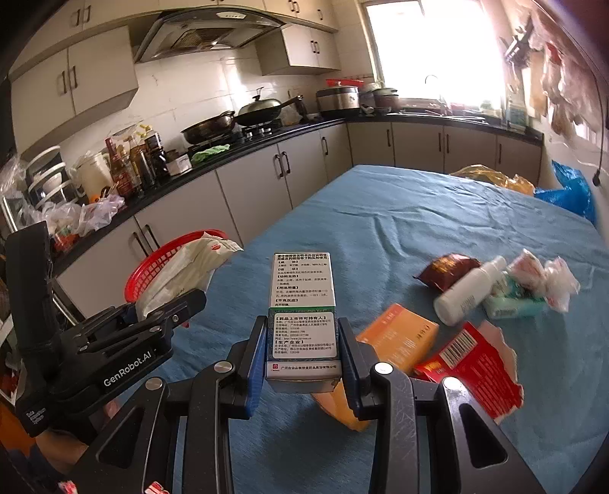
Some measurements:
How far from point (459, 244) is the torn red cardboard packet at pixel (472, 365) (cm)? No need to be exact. 19 centimeters
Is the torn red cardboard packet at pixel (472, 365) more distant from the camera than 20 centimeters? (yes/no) no
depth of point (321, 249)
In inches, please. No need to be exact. 12 inches
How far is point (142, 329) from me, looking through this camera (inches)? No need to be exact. 5 inches
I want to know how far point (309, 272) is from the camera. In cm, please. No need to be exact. 13 centimeters
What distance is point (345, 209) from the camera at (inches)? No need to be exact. 15 inches
